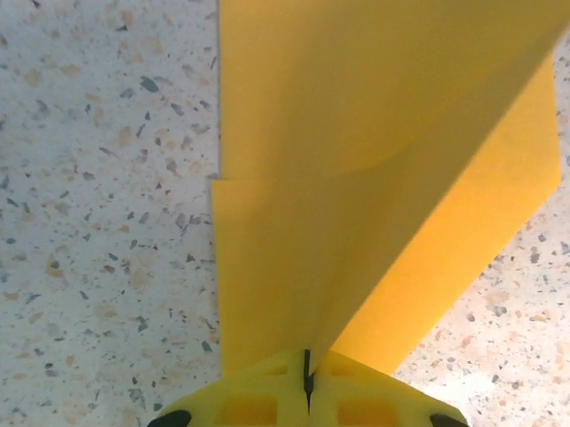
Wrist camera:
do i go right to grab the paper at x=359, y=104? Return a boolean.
True
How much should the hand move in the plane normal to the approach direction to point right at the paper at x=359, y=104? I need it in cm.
1.3 cm to the right and 5.7 cm up.
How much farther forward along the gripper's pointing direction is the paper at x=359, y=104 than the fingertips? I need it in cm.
About 4.1 cm.
